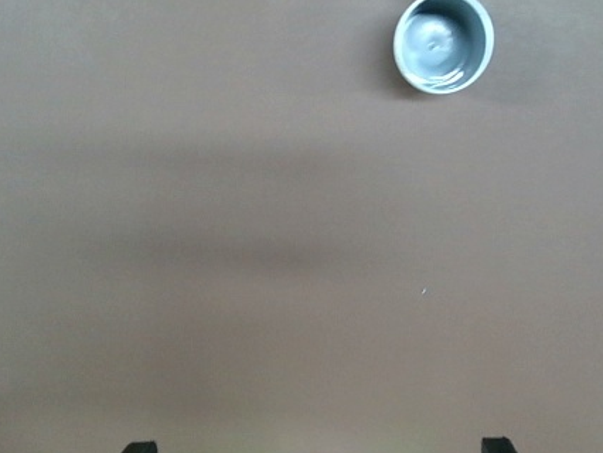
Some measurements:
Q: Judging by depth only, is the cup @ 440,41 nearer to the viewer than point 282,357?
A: Yes.
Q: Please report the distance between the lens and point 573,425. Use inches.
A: 25.1 in.
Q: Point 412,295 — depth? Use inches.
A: 24.5 in.
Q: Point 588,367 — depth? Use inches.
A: 24.2 in.
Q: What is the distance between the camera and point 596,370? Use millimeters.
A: 615 mm.
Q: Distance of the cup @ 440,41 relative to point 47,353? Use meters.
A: 0.593 m.
